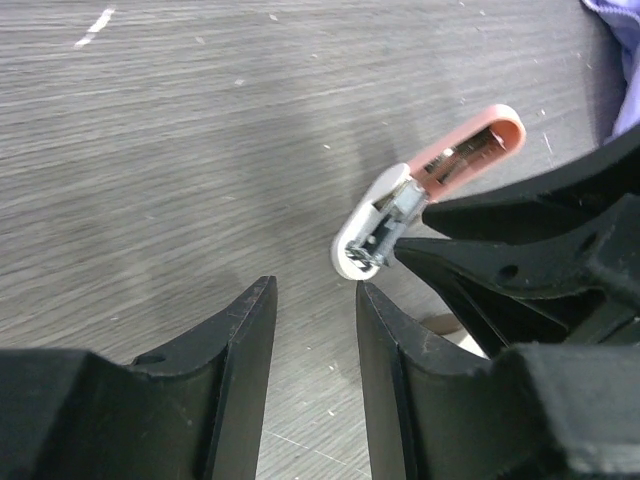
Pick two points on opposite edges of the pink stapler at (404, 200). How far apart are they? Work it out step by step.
Real size ≈ 11.1 cm
Edges: (333, 263), (511, 108)
Size in the image = √((511 - 333)² + (263 - 108)²) = 236 px
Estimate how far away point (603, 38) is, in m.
0.368
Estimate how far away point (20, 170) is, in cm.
14.3
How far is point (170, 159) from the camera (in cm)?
16.9
